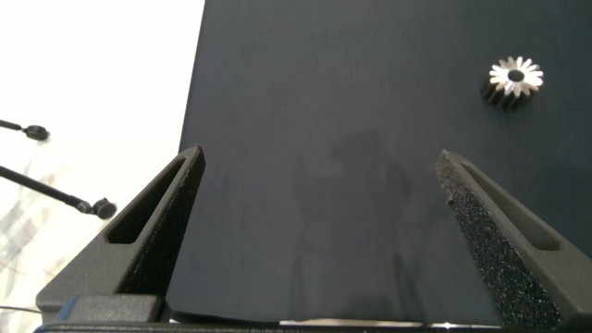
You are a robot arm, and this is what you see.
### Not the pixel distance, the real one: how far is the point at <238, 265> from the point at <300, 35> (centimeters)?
about 33.5 centimetres

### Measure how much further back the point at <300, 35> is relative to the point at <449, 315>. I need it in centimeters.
about 16.3 centimetres

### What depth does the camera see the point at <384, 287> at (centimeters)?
about 30.7 centimetres

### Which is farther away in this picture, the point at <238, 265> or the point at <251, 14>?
the point at <251, 14>

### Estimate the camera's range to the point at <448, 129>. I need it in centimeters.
about 34.8 centimetres

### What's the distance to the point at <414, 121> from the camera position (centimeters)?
about 36.1 centimetres

